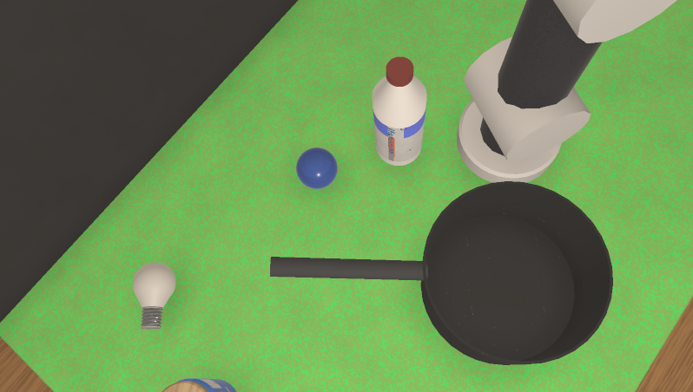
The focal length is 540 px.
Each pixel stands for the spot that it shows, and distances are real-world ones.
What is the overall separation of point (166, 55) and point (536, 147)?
477 millimetres

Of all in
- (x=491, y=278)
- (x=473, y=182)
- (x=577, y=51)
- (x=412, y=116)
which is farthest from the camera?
(x=473, y=182)

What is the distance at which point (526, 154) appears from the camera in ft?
2.151

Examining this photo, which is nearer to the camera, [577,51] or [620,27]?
[620,27]

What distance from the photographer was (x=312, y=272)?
58.2 cm

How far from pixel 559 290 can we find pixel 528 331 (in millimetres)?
66

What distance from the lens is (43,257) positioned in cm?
72.8

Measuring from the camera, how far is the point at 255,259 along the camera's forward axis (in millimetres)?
732

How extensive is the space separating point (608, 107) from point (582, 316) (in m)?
0.310

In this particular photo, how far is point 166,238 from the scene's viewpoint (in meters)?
0.753

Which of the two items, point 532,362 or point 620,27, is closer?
point 620,27

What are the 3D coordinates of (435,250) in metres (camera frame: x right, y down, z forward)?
(0.117, 0.071, 0.711)

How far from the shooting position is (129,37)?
2.056 ft

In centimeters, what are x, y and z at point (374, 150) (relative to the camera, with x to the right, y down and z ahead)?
(4.0, -6.5, 76.9)

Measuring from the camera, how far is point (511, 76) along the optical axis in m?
0.568

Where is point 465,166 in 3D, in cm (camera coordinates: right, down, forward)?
(16.4, -4.2, 75.0)

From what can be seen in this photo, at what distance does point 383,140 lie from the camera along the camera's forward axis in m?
0.698

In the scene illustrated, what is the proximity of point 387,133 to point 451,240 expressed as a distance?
0.168 meters

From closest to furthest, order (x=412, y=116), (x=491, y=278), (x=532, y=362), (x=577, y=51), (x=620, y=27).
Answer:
1. (x=620, y=27)
2. (x=577, y=51)
3. (x=532, y=362)
4. (x=412, y=116)
5. (x=491, y=278)

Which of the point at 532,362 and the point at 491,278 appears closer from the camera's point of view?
the point at 532,362

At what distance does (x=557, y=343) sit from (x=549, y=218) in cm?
14.8

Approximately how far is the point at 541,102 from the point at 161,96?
1.595 ft

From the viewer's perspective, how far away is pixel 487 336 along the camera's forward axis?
67.0 centimetres
